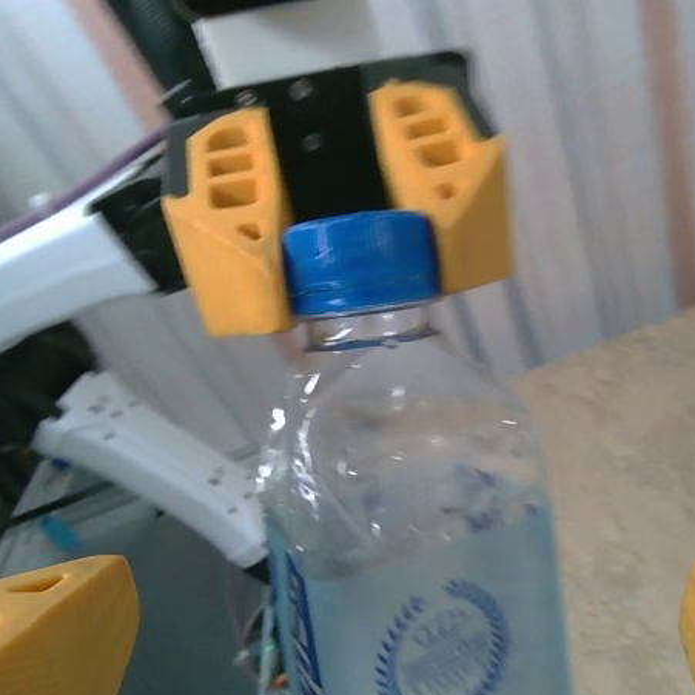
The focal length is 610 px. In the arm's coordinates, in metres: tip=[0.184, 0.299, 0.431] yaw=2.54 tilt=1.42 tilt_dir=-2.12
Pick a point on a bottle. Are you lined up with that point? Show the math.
Bottle: pixel (416, 586)
Where the gripper would land, going straight down: (460, 676)
Offset right in the picture ≈ -0.003 m
Offset up in the picture ≈ 0.009 m
Picture right, in the arm's axes = (cos(yaw), sin(yaw)) = (cos(2.54), sin(2.54)) = (-0.824, 0.566)
Picture up, in the arm's axes = (-sin(yaw), cos(yaw)) = (-0.566, -0.824)
Move = offset right · picture right + offset up · picture up = -0.003 · (-0.824, 0.566) + 0.009 · (-0.566, -0.824) = (-0.003, -0.009) m
Goal = tip + move = (0.184, 0.299) + (-0.003, -0.009) = (0.181, 0.290) m
Distance to move = √((-0.003)² + (-0.009)²) = 0.009 m
Lined up (within 0.02 m)? 0.009 < 0.02, so yes
